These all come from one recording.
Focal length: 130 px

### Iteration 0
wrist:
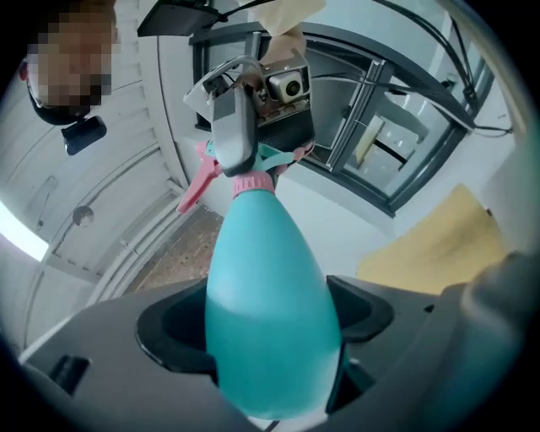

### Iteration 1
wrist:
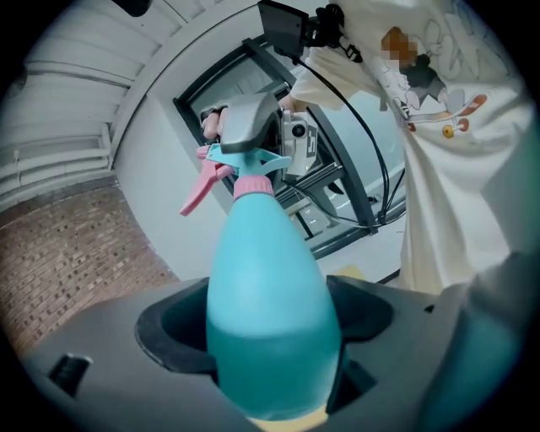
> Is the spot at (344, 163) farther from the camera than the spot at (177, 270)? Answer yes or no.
No.
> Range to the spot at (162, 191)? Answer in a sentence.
I'd say 0.94 m.
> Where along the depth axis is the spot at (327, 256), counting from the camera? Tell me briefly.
About 1.19 m from the camera.
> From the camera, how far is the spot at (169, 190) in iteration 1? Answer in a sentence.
That's 0.92 m.
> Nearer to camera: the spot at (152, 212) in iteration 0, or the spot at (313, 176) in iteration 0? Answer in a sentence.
That would be the spot at (313, 176) in iteration 0.
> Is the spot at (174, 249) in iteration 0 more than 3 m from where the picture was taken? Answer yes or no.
No.
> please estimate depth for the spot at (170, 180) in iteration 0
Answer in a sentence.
It's roughly 1.60 m from the lens.
